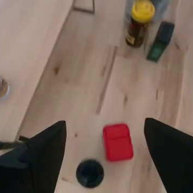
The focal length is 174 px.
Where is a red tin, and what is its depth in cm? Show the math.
Location: (118, 142)
Opposite edges: (114, 124), (120, 160)
Size in the image = sqrt((120 - 114)^2 + (160 - 124)^2) = 36 px
Physical size: about 6.3 cm
Distance = focal length * physical size / size in the image = 174 * 6.3 / 36 = 30.5 cm
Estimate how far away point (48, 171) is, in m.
0.081
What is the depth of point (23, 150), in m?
0.067
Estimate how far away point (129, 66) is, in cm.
44.1
